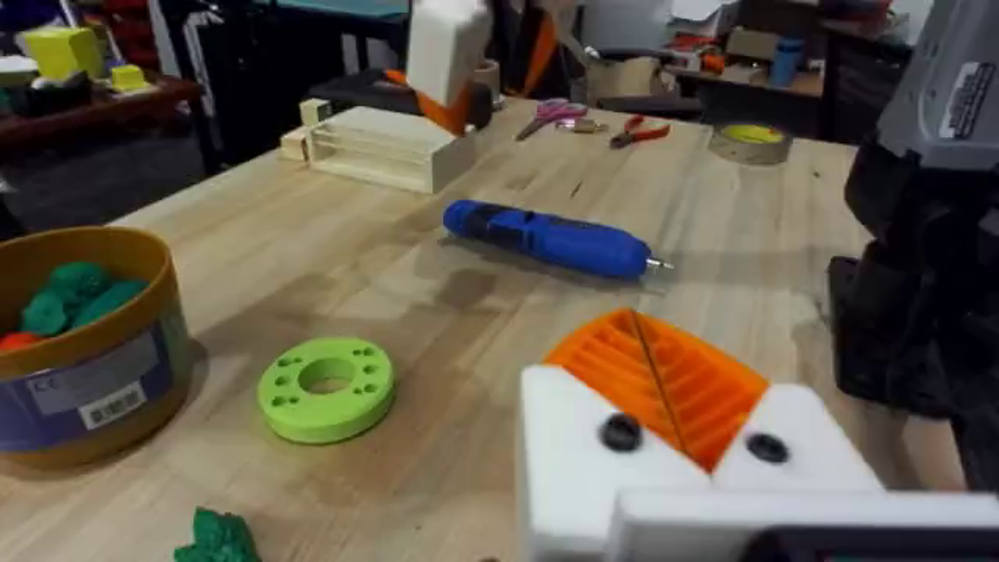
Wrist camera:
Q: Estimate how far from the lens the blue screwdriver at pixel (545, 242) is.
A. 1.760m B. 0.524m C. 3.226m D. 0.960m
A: B
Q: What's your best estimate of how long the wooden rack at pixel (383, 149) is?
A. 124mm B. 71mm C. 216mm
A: C
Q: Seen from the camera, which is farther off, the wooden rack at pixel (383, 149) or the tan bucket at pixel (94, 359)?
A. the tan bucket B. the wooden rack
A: B
